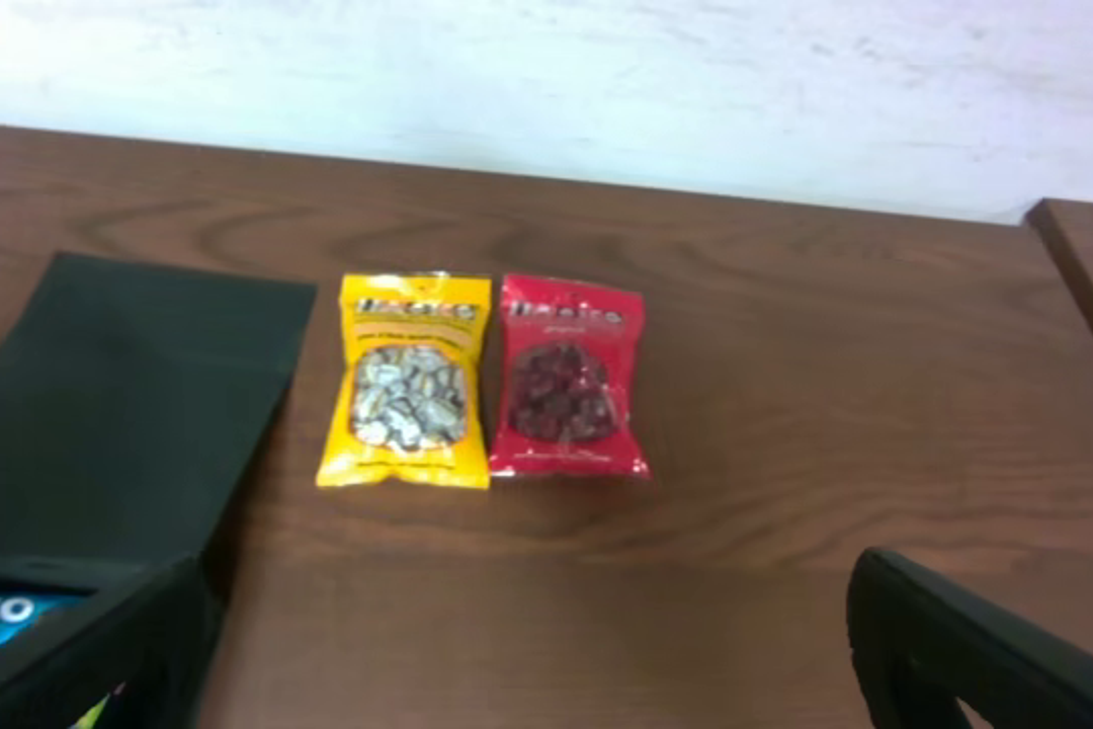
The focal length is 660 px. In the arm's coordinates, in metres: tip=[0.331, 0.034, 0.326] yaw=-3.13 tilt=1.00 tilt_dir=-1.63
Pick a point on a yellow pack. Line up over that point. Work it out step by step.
Yellow pack: pixel (405, 436)
Spot straight below the gripper: below the picture
Gap right in the picture ≈ -0.042 m
Gap up in the picture ≈ 0.172 m
Picture right, in the arm's axes = (cos(yaw), sin(yaw)) = (cos(-3.13), sin(-3.13)) = (-1.000, -0.012)
Picture up, in the arm's axes = (-sin(yaw), cos(yaw)) = (0.012, -1.000)
Move = gap right × picture right + gap up × picture up = -0.042 × (-1.000, -0.012) + 0.172 × (0.012, -1.000) = (0.044, -0.171) m
Goal = tip + move = (0.331, 0.034) + (0.044, -0.171) = (0.375, -0.137) m
Length of the move = √(0.044² + (-0.171)²) = 0.177 m
Lined up before moving (within 0.02 m)? 0.177 ≥ 0.02, so no
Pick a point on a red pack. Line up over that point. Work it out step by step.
Red pack: pixel (571, 320)
Spot straight below the gripper: below the picture
Gap right in the picture ≈ 0.073 m
Gap up in the picture ≈ 0.276 m
Picture right, in the arm's axes = (cos(yaw), sin(yaw)) = (cos(-3.13), sin(-3.13)) = (-1.000, -0.012)
Picture up, in the arm's axes = (-sin(yaw), cos(yaw)) = (0.012, -1.000)
Move = gap right × picture right + gap up × picture up = 0.073 × (-1.000, -0.012) + 0.276 × (0.012, -1.000) = (-0.070, -0.277) m
Goal = tip + move = (0.331, 0.034) + (-0.070, -0.277) = (0.261, -0.243) m
Length of the move = √((-0.070)² + (-0.277)²) = 0.286 m
Lined up before moving (within 0.02 m)? 0.286 ≥ 0.02, so no
